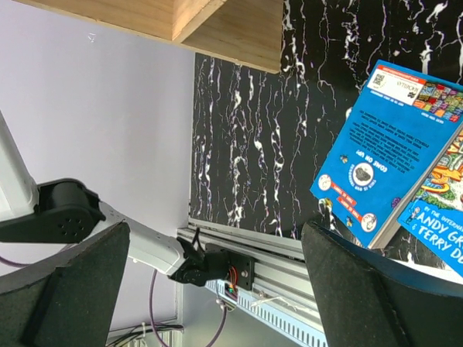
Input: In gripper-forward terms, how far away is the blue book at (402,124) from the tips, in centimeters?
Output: The blue book at (402,124): 19.5 centimeters.
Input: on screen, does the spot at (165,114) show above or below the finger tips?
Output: In the photo, the spot at (165,114) is above the finger tips.
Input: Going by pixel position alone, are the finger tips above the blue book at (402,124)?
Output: No.
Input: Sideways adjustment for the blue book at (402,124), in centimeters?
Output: I'd say 21.2 centimeters right.
